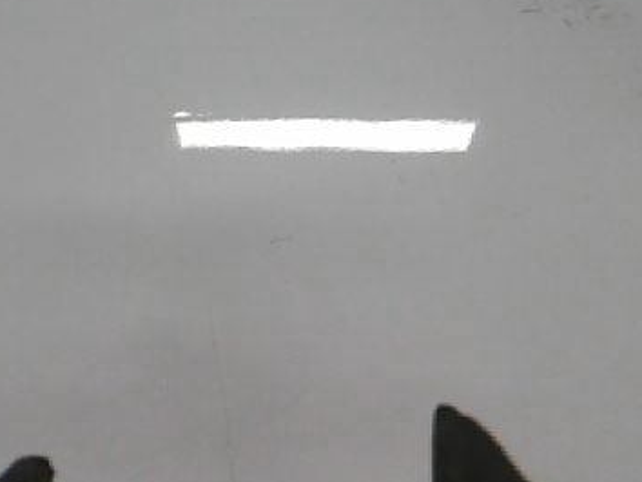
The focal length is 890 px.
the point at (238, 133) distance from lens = 34.7 cm
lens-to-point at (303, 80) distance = 34.8 cm
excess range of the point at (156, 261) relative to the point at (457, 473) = 24.0 cm
